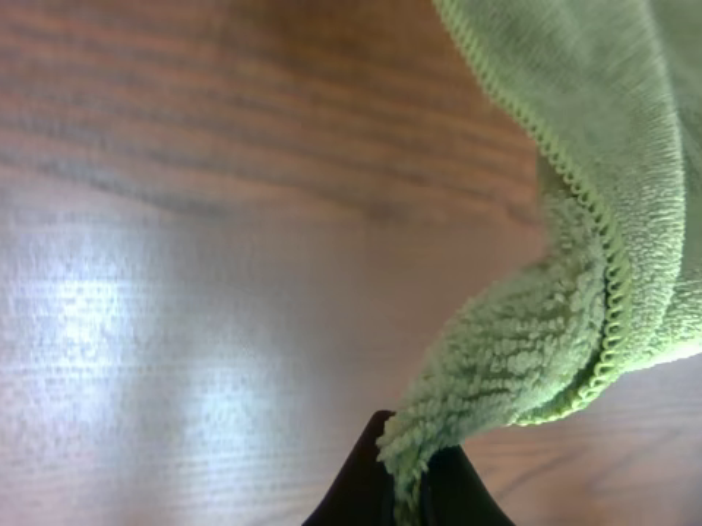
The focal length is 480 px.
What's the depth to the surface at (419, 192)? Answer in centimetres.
It's about 23.5 centimetres away.
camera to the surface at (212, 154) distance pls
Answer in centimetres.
The surface at (212, 154) sits about 20.4 centimetres away.
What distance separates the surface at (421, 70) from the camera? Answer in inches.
It's 8.4 inches away.
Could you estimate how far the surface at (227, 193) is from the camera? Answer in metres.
Roughly 0.212 metres from the viewpoint.
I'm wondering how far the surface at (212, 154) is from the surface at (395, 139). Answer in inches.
Just about 3.2 inches.
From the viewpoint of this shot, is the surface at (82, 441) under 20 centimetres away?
no
